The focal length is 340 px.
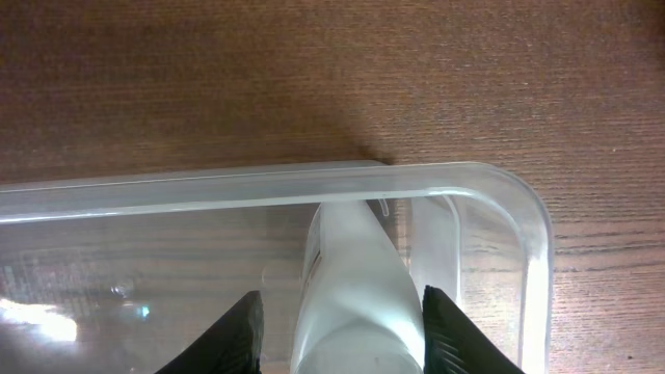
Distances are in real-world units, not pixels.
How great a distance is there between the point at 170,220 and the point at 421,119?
0.450 ft

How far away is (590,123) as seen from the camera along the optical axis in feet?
0.56

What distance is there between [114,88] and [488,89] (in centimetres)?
18.1

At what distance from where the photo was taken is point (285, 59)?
0.524 feet

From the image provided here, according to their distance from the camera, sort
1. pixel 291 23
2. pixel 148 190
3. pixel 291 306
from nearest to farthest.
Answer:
pixel 148 190, pixel 291 23, pixel 291 306

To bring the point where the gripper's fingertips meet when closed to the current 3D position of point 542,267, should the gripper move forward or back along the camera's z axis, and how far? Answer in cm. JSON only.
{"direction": "back", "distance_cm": 1.8}

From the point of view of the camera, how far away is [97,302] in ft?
0.59

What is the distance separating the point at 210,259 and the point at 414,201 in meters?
0.11

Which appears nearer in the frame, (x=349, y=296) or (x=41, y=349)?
(x=349, y=296)

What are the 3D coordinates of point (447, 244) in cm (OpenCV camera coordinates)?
(6.3, 3.2, 18.0)

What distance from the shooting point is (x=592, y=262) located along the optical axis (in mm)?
185

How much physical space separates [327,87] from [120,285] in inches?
5.94

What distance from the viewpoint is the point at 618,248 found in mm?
184

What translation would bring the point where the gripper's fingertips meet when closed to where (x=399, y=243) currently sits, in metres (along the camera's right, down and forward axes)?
(0.037, -0.004, 0.084)

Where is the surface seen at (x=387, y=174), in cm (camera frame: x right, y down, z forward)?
(1.3, -0.3, 7.3)

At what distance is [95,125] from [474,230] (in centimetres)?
19.9

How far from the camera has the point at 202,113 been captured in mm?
163

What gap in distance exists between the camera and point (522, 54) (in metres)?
0.16

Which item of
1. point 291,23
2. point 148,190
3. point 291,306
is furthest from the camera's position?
point 291,306

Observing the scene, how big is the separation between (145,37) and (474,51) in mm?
156

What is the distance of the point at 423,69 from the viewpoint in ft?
0.54

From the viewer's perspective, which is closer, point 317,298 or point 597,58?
point 317,298

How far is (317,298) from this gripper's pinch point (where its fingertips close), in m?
0.01

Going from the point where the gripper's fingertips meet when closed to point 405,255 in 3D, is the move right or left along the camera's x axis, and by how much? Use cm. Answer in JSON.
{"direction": "right", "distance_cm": 4.1}

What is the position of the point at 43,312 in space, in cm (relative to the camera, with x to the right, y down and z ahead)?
(-15.4, 6.8, 18.0)

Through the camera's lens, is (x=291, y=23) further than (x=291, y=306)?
No

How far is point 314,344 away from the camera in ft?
0.25
